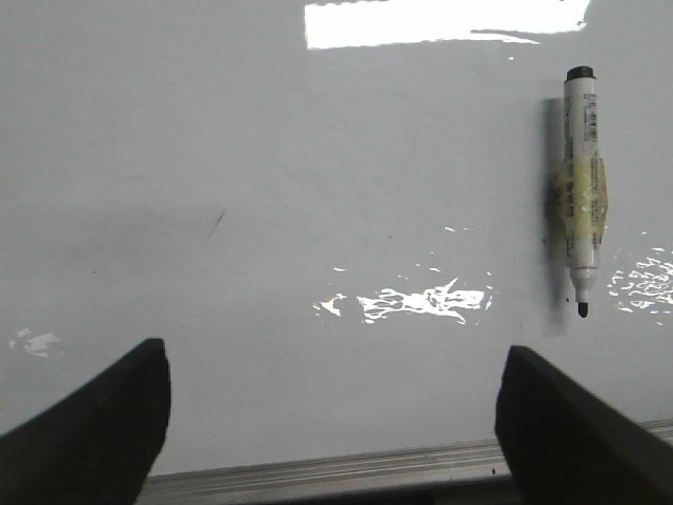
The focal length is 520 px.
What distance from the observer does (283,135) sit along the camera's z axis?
283mm

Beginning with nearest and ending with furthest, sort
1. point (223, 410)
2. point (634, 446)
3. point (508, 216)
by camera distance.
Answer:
1. point (634, 446)
2. point (223, 410)
3. point (508, 216)

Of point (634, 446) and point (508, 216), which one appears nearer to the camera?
point (634, 446)

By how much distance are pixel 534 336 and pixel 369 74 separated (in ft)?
0.559

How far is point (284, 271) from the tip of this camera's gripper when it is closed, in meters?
0.163

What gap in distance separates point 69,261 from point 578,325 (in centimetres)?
27.2

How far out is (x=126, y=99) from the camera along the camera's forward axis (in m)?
0.278

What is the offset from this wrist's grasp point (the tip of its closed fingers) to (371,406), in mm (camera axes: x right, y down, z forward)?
(18, 59, 157)

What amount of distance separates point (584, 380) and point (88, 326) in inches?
10.35

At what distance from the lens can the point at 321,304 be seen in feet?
0.907

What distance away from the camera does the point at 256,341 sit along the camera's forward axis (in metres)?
0.272

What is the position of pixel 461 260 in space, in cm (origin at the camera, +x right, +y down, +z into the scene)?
(6.8, 1.6, 28.5)

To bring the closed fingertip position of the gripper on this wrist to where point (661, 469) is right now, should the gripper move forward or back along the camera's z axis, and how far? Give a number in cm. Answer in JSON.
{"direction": "back", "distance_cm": 4.5}

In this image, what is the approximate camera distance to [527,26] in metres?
0.300

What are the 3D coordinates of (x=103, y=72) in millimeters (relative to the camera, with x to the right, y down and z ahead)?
(-124, -85, 278)

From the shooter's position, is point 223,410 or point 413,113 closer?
point 223,410

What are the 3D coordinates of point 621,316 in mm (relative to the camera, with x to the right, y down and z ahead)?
(156, 46, 288)

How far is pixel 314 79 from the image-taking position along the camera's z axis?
28.7 centimetres

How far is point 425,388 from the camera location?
27.7cm

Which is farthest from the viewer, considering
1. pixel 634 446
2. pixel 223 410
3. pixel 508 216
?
pixel 508 216

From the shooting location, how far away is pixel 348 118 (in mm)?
287

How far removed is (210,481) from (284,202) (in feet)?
0.480

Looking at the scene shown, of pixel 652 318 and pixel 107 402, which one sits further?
pixel 652 318

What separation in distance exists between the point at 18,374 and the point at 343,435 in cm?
16.7

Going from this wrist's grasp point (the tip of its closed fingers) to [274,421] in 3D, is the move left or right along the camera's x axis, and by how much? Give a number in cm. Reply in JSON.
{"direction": "left", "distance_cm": 3.2}

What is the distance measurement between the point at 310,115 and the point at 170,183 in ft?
0.274

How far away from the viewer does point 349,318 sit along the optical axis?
0.909 ft
